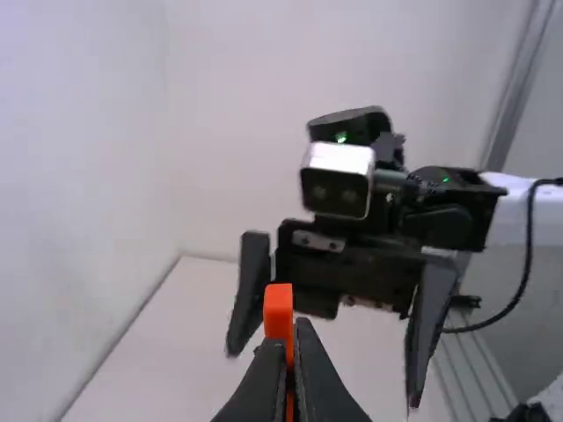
<question>Identify whichever of the spot at pixel (480, 349) and the spot at pixel (365, 191) lies farther from the camera.</question>
<answer>spot at pixel (480, 349)</answer>
<question>What depth does the camera see the spot at pixel (265, 360) at? Report lengths in inches. Leave out the unit.</question>
<answer>2.8</answer>
<question>Not the pixel distance, the real one: how far is the spot at pixel (156, 337) from the spot at pixel (201, 108)? Report lengths in inches. Leave out the unit.</question>
<answer>21.5</answer>
<question>Depth comparison between the spot at pixel (428, 259) and the spot at pixel (156, 337): which is farther?</question>
<answer>spot at pixel (156, 337)</answer>
<question>the spot at pixel (201, 108) or the spot at pixel (145, 407) nearer to camera</question>
<answer>spot at pixel (145, 407)</answer>
<question>How far is it from the spot at pixel (265, 360) over to the spot at pixel (480, 349)? Report lengths in inches. Leave out the unit.</question>
<answer>33.1</answer>
